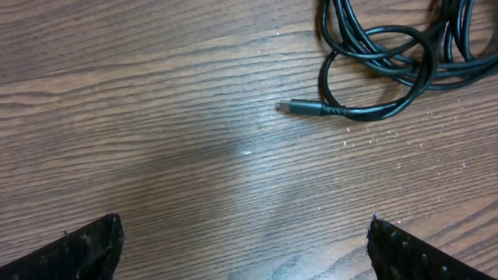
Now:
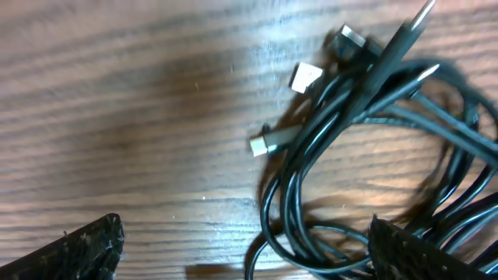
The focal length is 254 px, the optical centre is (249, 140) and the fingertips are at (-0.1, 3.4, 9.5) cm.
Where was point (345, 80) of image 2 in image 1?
out of view
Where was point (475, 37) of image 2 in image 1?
out of view
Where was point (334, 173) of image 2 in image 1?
[364, 4]
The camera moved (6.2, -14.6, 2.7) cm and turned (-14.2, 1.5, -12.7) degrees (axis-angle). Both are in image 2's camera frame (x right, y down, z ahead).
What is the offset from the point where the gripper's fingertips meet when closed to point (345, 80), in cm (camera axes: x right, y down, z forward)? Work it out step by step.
Same point in image 1: out of view, so can't triangulate
Depth ≈ 11.1 cm
Right of the camera = (x − centre x) × depth ÷ focal length = (345 − 249) × 11.1 ÷ 254 = 4.2 cm
Down from the camera = (y − centre y) × depth ÷ focal length = (80 − 140) × 11.1 ÷ 254 = -2.6 cm
From the fingertips = (right, down, depth) − fingertips = (4.2, -2.6, 11.1) − (-0.1, 3.4, 9.5) = (4.3, -6.0, 1.6) cm
Would the fingertips close on that exact spot? no
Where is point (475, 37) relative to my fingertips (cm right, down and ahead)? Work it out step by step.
Same point in image 1: out of view, so can't triangulate
Depth ≈ 12.8 cm
Right of the camera ≈ 11.5 cm
Down from the camera ≈ -5.3 cm
From the fingertips = (right, down, depth) − fingertips = (11.5, -5.3, 12.8) − (-0.1, 3.4, 9.5) = (11.6, -8.7, 3.3) cm
Would the fingertips close on that exact spot? no
